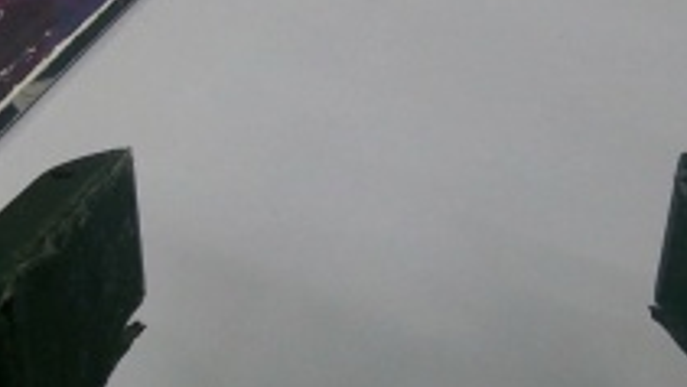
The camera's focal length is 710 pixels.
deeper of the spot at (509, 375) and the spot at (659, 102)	The spot at (659, 102)
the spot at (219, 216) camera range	16.0 centimetres
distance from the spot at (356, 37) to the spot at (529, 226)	7.5 centimetres
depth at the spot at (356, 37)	19.7 centimetres
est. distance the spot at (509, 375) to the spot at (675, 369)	3.2 centimetres
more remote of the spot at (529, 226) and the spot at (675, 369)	The spot at (529, 226)
